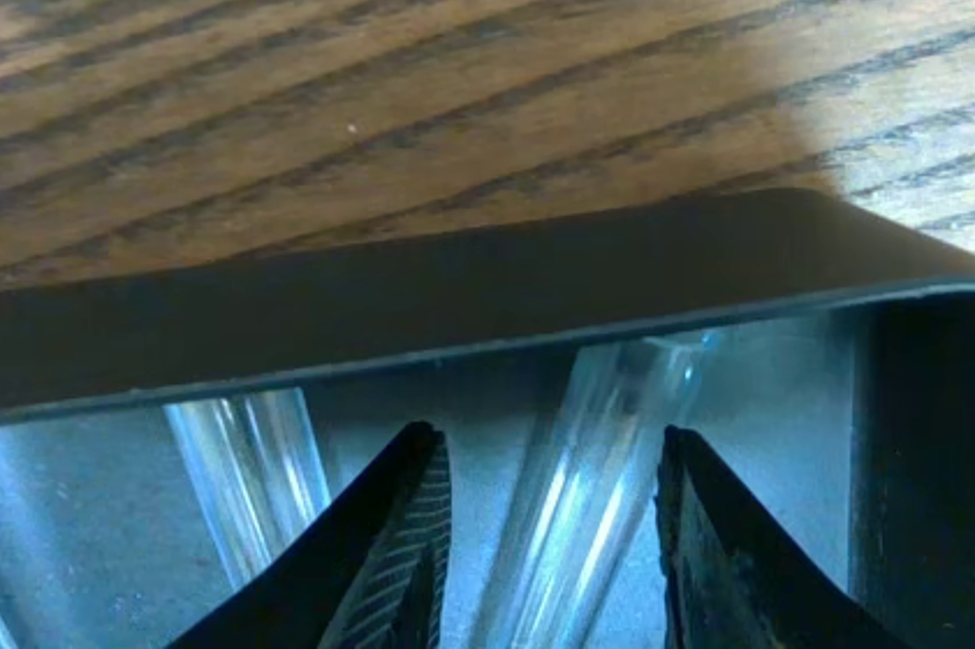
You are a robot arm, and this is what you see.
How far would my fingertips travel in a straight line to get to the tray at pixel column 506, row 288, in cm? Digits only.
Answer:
3.6
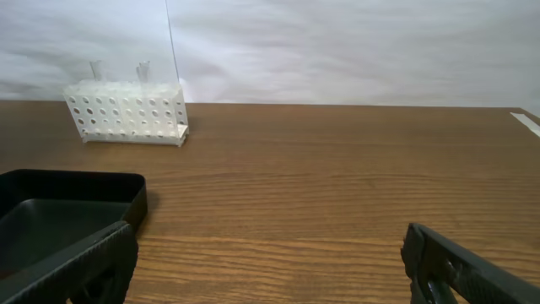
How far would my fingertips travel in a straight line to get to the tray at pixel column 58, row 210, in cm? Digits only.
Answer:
35.6
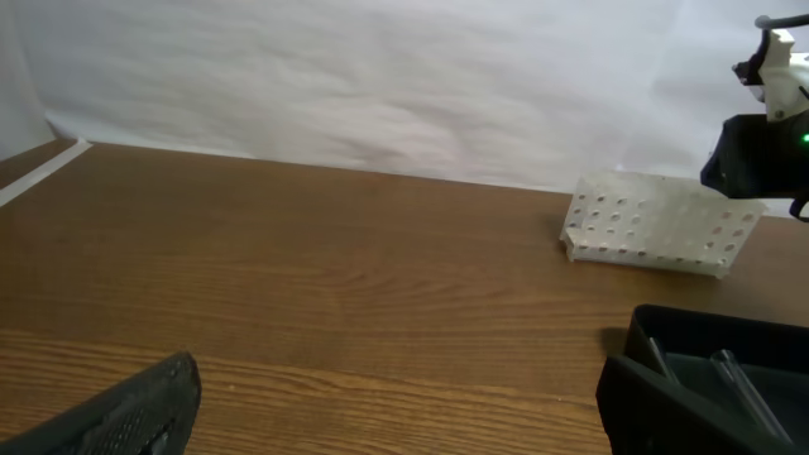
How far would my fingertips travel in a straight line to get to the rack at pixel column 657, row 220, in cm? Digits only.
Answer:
45.0
